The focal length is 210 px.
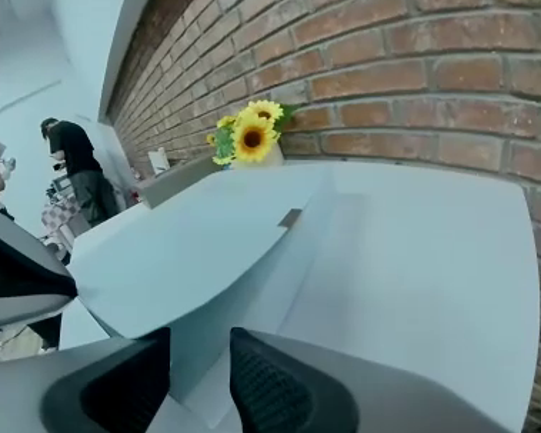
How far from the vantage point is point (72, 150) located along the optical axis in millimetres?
1390

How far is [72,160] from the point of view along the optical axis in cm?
139.8

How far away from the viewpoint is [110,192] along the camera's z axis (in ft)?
5.897

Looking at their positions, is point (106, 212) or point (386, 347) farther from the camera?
point (106, 212)

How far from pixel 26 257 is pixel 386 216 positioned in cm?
38.1

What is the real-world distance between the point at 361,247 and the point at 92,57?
1.804m

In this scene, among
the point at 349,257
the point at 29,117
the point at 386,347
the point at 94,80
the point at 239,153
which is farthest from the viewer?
the point at 29,117

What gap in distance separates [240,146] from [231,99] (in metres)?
0.291

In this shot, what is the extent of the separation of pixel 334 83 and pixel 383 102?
0.103 meters

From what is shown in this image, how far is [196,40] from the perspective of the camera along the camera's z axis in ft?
1.876

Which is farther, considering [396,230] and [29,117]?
[29,117]

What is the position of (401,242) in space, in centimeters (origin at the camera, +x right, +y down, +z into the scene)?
(15.1, 2.7, 24.4)

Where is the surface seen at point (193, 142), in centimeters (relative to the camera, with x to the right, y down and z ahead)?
(-34.1, -35.2, 92.6)

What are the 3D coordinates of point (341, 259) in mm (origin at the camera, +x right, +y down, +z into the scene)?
(81, 47, 246)

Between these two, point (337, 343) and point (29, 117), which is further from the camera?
point (29, 117)

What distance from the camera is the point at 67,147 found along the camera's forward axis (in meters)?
1.355

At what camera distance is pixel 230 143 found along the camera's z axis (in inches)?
18.11

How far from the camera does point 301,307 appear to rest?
20.5 cm

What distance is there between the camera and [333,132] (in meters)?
0.480

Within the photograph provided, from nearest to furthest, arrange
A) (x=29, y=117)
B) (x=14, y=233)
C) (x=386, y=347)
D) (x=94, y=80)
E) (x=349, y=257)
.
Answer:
(x=14, y=233)
(x=386, y=347)
(x=349, y=257)
(x=94, y=80)
(x=29, y=117)

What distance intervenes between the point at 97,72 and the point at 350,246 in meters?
1.775

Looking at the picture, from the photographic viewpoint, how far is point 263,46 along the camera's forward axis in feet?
1.512

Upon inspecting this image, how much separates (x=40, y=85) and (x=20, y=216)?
1692mm
